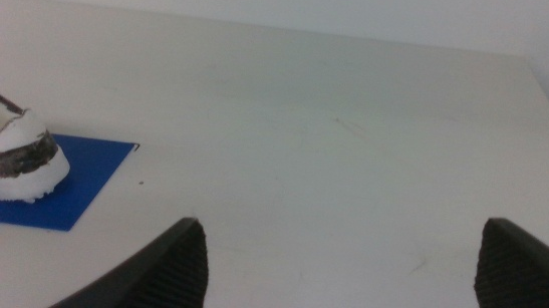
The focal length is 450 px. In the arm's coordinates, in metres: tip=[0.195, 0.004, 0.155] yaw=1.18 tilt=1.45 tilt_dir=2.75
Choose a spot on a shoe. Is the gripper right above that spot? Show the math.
Shoe: at (24, 151)
Going straight down, the gripper lands: below the picture
Offset right in the picture ~ -0.207 m
Offset up in the picture ~ 0.174 m
Picture right, in the arm's axes = (cos(yaw), sin(yaw)) = (cos(1.18), sin(1.18)) = (0.381, 0.925)
Picture up, in the arm's axes = (-sin(yaw), cos(yaw)) = (-0.925, 0.381)
Move = offset right * picture right + offset up * picture up = -0.207 * (0.381, 0.925) + 0.174 * (-0.925, 0.381) = (-0.240, -0.125) m
New position = tip + move = (0.195, 0.004) + (-0.240, -0.125) = (-0.045, -0.121) m
Length of the move = sqrt((-0.240)**2 + (-0.125)**2) = 0.271 m
Lined up (within 0.02 m)? 0.271 >= 0.02, so no
